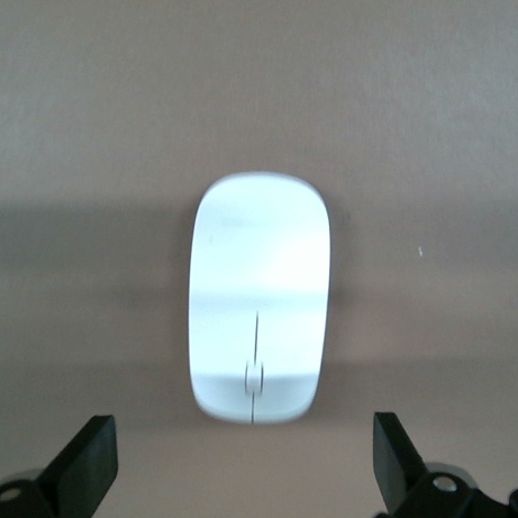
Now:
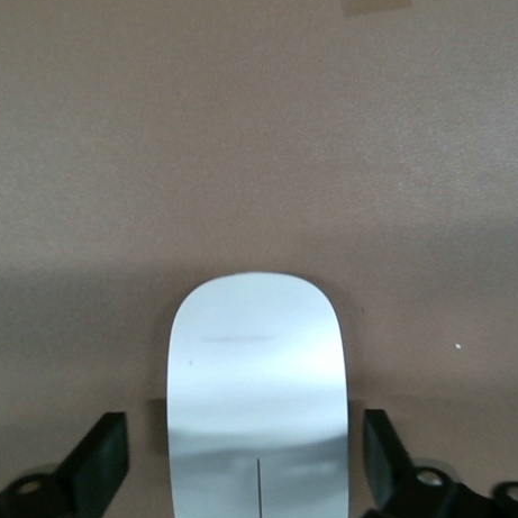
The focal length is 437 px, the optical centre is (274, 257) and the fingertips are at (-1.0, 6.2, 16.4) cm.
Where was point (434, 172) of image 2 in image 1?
[419, 108]
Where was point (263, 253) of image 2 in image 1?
[274, 158]
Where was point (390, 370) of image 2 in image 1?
[366, 270]
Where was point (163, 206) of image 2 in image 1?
[194, 116]
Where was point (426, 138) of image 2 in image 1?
[417, 78]
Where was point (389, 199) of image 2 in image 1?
[380, 127]
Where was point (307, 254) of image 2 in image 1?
[309, 163]
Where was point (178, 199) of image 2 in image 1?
[207, 110]
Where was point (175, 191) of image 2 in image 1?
[205, 103]
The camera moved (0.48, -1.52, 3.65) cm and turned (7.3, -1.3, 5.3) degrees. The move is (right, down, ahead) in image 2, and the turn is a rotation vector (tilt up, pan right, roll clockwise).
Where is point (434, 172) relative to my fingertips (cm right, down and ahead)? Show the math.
Same point in image 1: (419, 108)
Lens distortion: small
Without the rotation = (419, 108) rotated by (-7.3, 1.3, -5.3) degrees = (413, 154)
Parallax in x = 413 − 434 = -21 px
Pixels from centre = 413 − 274 = 139 px
Depth = (focal length × move right − pixels from centre × move ahead) / parallax = (437 × 0.48 − 139 × 3.65) / (-21) = (209.76 − 507.35) / (-21) = -297.59 / (-21) = 14.2 cm
Right of the camera = (x − centre x) × depth / focal length = (434 − 274) × 14.2 / 437 = 5.2 cm
Down from the camera = (y − centre y) × depth / focal length = (172 − 257) × 14.2 / 437 = -2.8 cm
Offset = (right, down, depth) − fingertips = (5.2, -2.8, 14.2) − (-1.0, 6.2, 16.4) = (6.2, -9.0, -2.2) cm
Would closing now pinch that exact spot? no
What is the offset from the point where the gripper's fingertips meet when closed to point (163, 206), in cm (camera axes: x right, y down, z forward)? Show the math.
Same point in image 1: (194, 116)
Lens distortion: small
Without the rotation = (194, 116) rotated by (-7.3, 1.3, -5.3) degrees = (197, 183)
Parallax in x = 197 − 163 = 34 px
Pixels from centre = 197 − 274 = -77 px
Depth = (focal length × move right − pixels from centre × move ahead) / parallax = (437 × 0.48 − (-77) × 3.65) / 34 = (209.76 − (-281.05)) / 34 = 490.81 / 34 = 14.4 cm
Right of the camera = (x − centre x) × depth / focal length = (163 − 274) × 14.4 / 437 = -3.7 cm
Down from the camera = (y − centre y) × depth / focal length = (206 − 257) × 14.4 / 437 = -1.7 cm
Offset = (right, down, depth) − fingertips = (-3.7, -1.7, 14.4) − (-1.0, 6.2, 16.4) = (-2.7, -7.9, -2.0) cm
Would closing now pinch that exact spot? no
